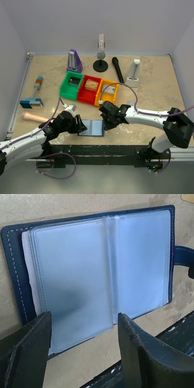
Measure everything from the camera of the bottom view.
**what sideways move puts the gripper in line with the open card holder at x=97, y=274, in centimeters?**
In the left-right direction, the open card holder at x=97, y=274 is displaced from the claw by 1.0 cm right.

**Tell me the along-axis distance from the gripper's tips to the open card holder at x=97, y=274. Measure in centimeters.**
In the pointing direction, the distance still to close between the jaws and the open card holder at x=97, y=274 is 3.5 cm.

